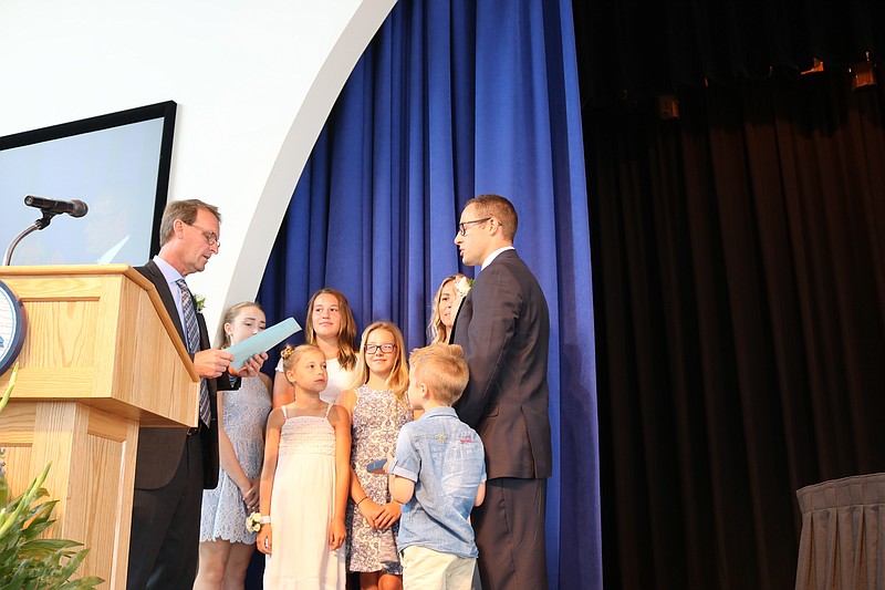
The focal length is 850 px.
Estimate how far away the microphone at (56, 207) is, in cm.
223.8
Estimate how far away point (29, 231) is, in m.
2.299
